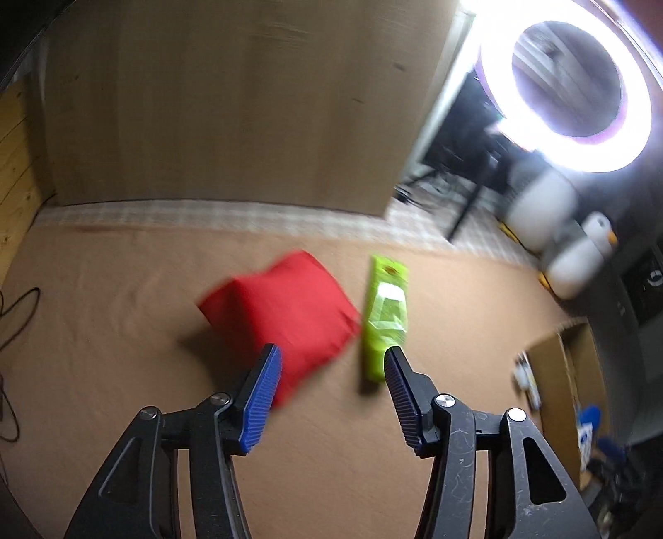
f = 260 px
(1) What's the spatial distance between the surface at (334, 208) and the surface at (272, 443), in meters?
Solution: Approximately 0.294 meters.
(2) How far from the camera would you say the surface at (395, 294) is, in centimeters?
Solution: Estimated at 27.8 centimeters.
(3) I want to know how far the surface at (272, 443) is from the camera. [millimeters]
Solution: The depth is 181 millimeters.
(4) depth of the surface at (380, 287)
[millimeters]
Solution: Depth: 279 millimeters.
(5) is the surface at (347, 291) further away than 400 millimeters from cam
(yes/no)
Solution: No
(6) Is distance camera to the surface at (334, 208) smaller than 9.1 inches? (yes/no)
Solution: No
